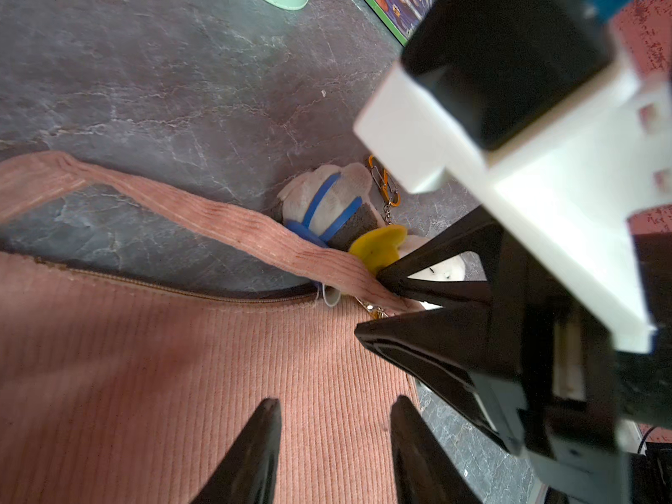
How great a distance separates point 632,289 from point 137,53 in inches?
10.14

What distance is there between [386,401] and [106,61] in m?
0.262

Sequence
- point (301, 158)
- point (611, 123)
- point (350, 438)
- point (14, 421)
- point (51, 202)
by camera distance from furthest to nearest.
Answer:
point (301, 158), point (350, 438), point (51, 202), point (14, 421), point (611, 123)

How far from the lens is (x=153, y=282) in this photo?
15.0 centimetres

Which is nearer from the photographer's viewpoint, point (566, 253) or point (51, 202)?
point (566, 253)

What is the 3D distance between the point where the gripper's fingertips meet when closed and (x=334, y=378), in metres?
0.086

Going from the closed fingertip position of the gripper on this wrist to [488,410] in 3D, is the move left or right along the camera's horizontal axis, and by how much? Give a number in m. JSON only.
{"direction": "right", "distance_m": 0.052}

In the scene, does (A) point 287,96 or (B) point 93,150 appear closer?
(B) point 93,150

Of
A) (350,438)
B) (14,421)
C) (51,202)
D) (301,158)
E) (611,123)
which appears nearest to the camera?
(611,123)

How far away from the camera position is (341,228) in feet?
0.557

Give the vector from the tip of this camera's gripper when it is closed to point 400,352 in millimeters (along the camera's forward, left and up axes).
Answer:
(48, -33, 2)

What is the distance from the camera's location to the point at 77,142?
0.481 ft

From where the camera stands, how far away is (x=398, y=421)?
85 mm

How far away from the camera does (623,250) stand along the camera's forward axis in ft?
0.218

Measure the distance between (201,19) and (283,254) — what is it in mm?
195

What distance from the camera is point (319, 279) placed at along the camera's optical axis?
15.1 centimetres

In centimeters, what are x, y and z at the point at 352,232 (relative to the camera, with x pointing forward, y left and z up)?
(17.2, -1.0, 1.1)

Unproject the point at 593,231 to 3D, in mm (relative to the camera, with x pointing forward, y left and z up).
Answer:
(64, -58, 4)

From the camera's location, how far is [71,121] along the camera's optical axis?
0.148m

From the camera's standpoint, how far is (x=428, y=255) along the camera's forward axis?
0.144 meters

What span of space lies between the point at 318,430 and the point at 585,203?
0.516ft

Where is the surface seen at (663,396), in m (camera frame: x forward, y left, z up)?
(0.076, -0.087, -0.036)

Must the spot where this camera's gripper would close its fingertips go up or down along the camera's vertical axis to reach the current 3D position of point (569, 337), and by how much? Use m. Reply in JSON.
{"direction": "up", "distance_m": 0.028}

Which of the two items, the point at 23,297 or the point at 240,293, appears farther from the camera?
the point at 240,293

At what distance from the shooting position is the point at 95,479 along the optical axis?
0.106 m

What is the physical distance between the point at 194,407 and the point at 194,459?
1.9 centimetres

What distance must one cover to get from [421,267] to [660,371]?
87 millimetres
